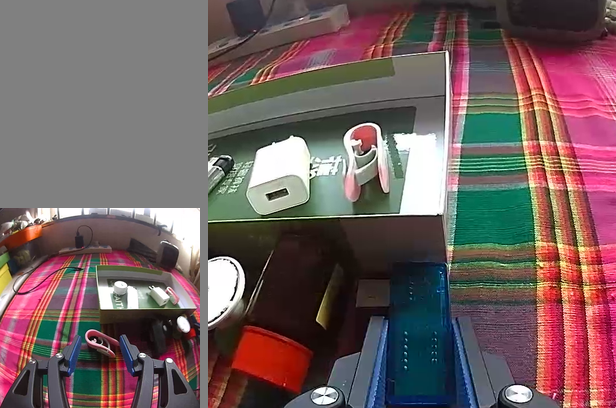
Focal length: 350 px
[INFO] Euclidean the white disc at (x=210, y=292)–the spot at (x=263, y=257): 0.034 metres.
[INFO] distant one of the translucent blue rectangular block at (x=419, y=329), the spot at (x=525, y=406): The translucent blue rectangular block at (x=419, y=329).
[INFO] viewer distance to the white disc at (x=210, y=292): 0.117 metres.
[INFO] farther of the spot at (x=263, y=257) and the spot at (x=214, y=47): The spot at (x=214, y=47).
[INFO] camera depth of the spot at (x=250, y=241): 0.141 metres.
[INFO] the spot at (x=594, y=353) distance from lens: 0.109 metres.
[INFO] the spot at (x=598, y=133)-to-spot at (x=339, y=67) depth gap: 0.035 metres.
